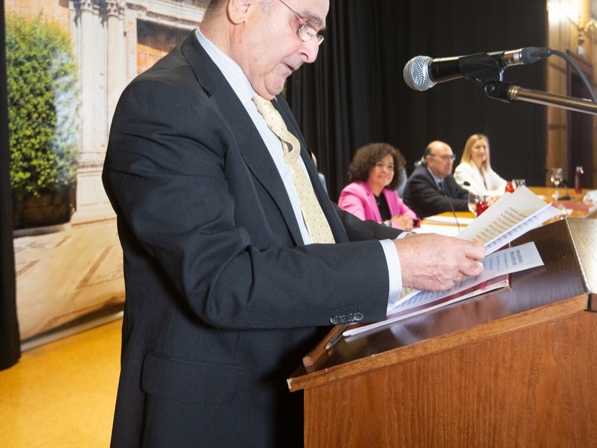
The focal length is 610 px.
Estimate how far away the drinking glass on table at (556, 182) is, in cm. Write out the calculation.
Opposite edges: (554, 168), (557, 200)
Physical span parallel to the image plane ≈ 26.4 cm
Span in the image = sqrt((557 - 554)^2 + (200 - 168)^2) = 32 px
Distance = focal length * physical span / span in the image = 610 * 26.4 / 32 = 503.2 cm
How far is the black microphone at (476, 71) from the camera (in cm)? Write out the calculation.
Opposite edges: (403, 69), (547, 57)
Physical span parallel to the image plane ≈ 33.5 cm
Span in the image = sqrt((547 - 403)^2 + (69 - 57)^2) = 144 px
Distance = focal length * physical span / span in the image = 610 * 33.5 / 144 = 141.9 cm
